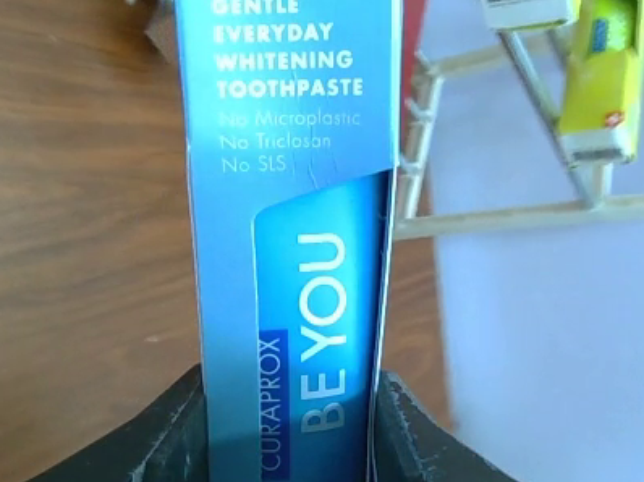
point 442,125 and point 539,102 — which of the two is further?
point 442,125

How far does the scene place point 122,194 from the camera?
356 millimetres

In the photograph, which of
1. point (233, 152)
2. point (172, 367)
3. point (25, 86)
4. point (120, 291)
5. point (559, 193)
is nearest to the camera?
point (233, 152)

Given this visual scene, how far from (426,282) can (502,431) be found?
20.8 centimetres

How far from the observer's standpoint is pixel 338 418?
0.403 feet

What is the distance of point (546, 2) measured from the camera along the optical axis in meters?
0.268

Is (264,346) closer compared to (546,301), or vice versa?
(264,346)

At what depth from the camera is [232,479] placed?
114mm

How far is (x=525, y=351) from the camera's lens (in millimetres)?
678

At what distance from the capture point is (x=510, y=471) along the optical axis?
702 mm

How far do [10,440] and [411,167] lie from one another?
38.8 cm

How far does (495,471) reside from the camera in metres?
0.082

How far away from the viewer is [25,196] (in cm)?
31.1

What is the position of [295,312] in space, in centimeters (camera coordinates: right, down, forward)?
(-0.5, 1.4, 11.9)

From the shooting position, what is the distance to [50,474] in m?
0.082

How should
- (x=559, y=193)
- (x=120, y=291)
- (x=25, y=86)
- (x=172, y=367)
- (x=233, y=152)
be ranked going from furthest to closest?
(x=559, y=193) → (x=172, y=367) → (x=120, y=291) → (x=25, y=86) → (x=233, y=152)

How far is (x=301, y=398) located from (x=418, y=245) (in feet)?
1.709

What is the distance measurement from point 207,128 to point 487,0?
206mm

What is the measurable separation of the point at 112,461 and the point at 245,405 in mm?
36

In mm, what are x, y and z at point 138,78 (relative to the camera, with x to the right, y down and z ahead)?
(-106, -93, 370)

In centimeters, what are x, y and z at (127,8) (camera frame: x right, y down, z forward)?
(-11.1, -13.2, 36.7)

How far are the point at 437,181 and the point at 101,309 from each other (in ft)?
1.522

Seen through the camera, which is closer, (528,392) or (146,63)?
(146,63)
